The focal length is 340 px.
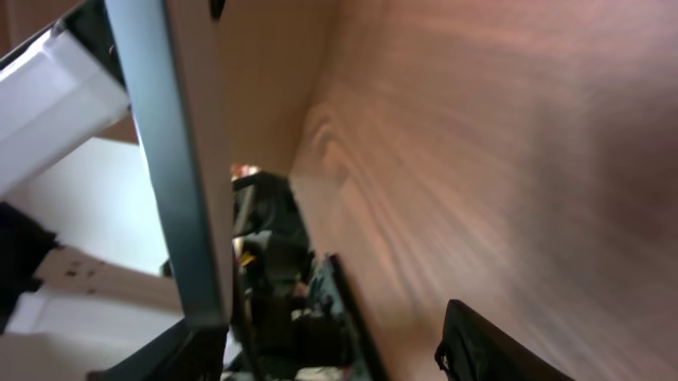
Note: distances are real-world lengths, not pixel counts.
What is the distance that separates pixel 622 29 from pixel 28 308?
46.4 centimetres

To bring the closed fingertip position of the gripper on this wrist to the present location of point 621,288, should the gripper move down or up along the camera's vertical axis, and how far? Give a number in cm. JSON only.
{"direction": "down", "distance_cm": 2.2}

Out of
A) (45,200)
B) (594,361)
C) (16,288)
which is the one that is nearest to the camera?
(594,361)

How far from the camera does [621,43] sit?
213 millimetres

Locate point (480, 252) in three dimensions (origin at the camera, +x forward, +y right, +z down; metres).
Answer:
(0.292, 0.123, 0.054)

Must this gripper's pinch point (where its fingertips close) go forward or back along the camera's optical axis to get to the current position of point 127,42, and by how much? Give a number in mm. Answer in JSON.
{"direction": "back", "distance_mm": 50}

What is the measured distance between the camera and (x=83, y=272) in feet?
0.97

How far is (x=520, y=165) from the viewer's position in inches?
10.50

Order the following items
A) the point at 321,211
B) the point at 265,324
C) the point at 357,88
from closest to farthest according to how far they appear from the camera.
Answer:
the point at 265,324
the point at 357,88
the point at 321,211

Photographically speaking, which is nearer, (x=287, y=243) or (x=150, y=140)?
(x=150, y=140)

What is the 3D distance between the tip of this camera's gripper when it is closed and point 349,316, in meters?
0.38

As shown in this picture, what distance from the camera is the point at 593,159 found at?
21.8cm

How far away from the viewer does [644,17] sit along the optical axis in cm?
20.4

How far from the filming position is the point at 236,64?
27.81 inches

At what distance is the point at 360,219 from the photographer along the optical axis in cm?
49.9

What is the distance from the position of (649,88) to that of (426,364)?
0.927 ft

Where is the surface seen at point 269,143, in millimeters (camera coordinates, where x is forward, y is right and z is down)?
(821, -158, -110)

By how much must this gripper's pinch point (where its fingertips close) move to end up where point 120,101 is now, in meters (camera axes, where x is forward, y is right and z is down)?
(0.112, -0.131, -0.089)

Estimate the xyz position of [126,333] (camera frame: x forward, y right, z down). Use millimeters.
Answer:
(305, -188, 130)

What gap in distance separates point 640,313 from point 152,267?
105.51 inches

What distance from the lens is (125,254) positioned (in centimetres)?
230.6

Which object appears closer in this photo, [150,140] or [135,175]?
[150,140]

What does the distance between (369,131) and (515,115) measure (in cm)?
25.3

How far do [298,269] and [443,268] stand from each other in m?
2.18

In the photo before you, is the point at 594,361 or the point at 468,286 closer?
the point at 594,361

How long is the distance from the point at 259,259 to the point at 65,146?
2.20 metres

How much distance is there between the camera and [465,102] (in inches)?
13.14
